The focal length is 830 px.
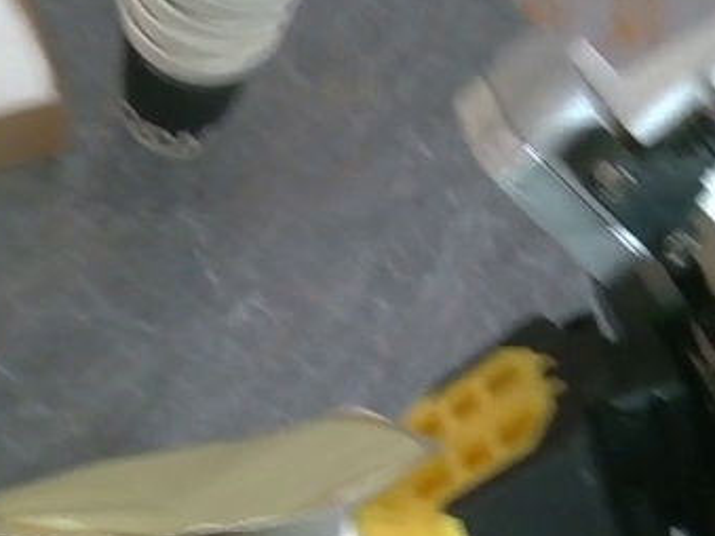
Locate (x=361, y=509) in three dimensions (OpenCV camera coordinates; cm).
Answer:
(0.1, 6.2, 20.8)

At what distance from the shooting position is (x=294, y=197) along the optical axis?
558 millimetres

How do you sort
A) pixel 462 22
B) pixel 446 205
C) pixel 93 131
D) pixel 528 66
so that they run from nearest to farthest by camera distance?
pixel 528 66 → pixel 93 131 → pixel 446 205 → pixel 462 22

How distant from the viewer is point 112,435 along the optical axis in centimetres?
45.0

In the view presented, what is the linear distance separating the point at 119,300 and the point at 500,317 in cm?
25.8

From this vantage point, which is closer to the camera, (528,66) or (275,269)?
(528,66)

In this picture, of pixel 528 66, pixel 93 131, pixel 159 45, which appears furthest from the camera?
pixel 93 131

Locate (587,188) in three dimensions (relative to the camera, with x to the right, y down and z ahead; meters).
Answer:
(0.041, -0.014, 0.154)

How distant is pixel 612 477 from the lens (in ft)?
0.603

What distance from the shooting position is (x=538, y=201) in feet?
0.511

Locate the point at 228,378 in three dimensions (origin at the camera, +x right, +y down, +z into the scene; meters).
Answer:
(-0.077, 0.066, 0.489)

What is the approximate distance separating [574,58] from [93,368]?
0.368 meters

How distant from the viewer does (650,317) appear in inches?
7.73

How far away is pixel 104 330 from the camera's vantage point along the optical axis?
47.3 cm

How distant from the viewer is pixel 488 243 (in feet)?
1.973

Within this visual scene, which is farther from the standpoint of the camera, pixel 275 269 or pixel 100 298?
pixel 275 269

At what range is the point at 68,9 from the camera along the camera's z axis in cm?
55.6

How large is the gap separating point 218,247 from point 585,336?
0.351 m

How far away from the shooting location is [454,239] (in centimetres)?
59.1

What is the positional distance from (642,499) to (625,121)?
0.088 m

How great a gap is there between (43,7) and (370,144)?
0.778 feet

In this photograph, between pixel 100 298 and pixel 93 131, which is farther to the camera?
pixel 93 131

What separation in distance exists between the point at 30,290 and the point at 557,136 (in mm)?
390
